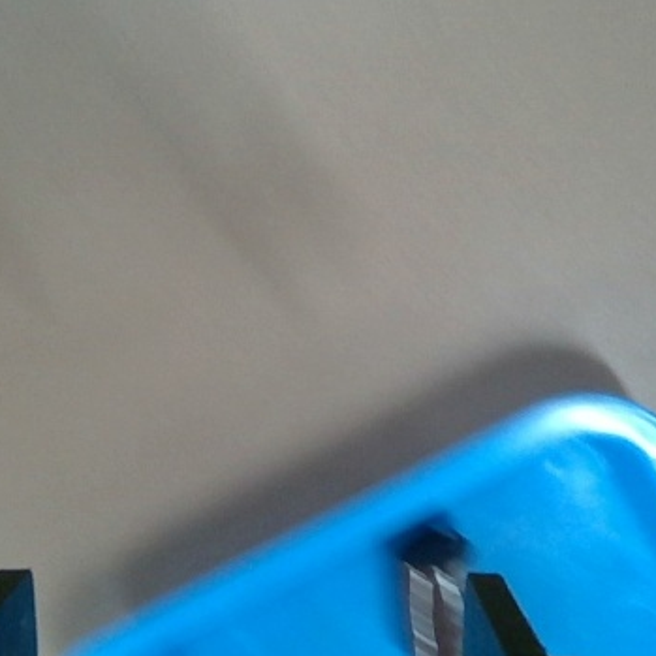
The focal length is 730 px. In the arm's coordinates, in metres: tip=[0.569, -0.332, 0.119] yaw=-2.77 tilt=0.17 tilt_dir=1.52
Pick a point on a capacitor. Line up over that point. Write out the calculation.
Capacitor: pixel (435, 626)
Where the gripper would land: (290, 421)
Gap right in the picture ≈ 0.054 m
Gap up in the picture ≈ -0.070 m
Picture right, in the arm's axes = (cos(yaw), sin(yaw)) = (cos(-2.77), sin(-2.77)) = (-0.932, -0.363)
Picture up, in the arm's axes = (-sin(yaw), cos(yaw)) = (0.363, -0.932)
Move = gap right · picture right + gap up · picture up = 0.054 · (-0.932, -0.363) + (-0.070) · (0.363, -0.932) = (-0.076, 0.046) m
New position = tip + move = (0.569, -0.332) + (-0.076, 0.046) = (0.493, -0.286) m
Length of the move = √((-0.076)² + 0.046²) = 0.089 m
Already lined up (within 0.02 m)? 0.089 ≥ 0.02, so no
